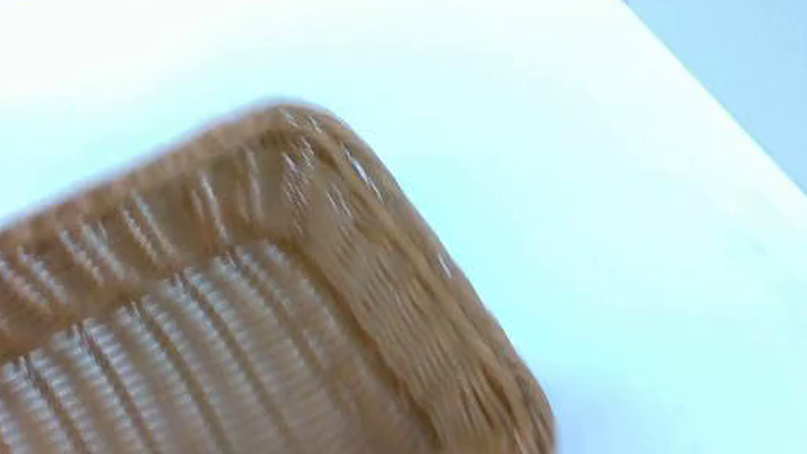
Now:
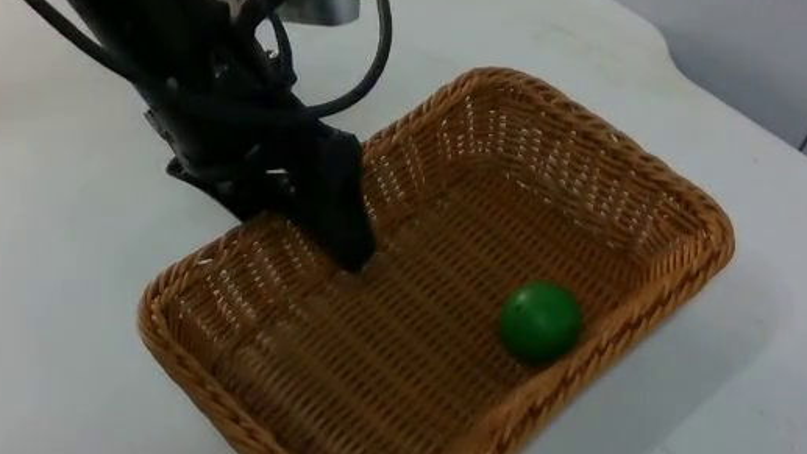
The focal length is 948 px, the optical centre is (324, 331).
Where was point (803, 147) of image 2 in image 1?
out of view
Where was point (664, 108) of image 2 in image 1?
out of view
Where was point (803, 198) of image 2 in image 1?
out of view
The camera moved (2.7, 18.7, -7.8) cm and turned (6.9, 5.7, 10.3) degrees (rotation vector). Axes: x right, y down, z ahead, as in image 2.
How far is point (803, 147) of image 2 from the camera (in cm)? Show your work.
In image 1: out of view, so can't triangulate
Depth by eye ≈ 69.0 cm
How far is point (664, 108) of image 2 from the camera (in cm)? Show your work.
In image 1: out of view, so can't triangulate
Depth by eye ≈ 67.1 cm
